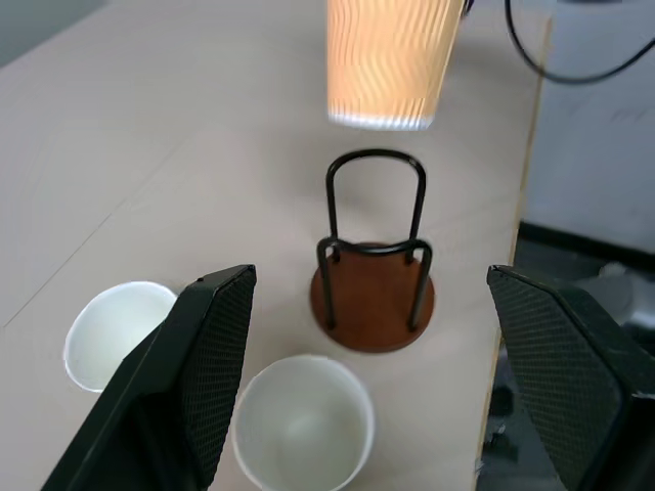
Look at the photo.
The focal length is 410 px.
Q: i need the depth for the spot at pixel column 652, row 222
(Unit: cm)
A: 88.3 cm.
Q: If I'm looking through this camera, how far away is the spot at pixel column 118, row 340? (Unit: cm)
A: 28.6 cm.
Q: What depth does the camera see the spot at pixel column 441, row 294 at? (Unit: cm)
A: 34.6 cm.
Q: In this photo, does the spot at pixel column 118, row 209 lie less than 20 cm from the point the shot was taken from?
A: No.
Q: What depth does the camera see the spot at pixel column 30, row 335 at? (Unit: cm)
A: 35.5 cm.
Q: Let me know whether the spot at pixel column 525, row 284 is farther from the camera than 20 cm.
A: No.
